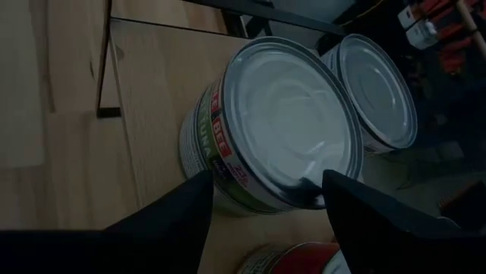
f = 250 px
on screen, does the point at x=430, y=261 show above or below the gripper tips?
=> below
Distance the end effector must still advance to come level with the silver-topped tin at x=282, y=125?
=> 1.4cm
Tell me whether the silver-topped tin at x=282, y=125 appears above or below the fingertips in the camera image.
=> above
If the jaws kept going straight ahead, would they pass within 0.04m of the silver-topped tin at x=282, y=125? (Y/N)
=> Y
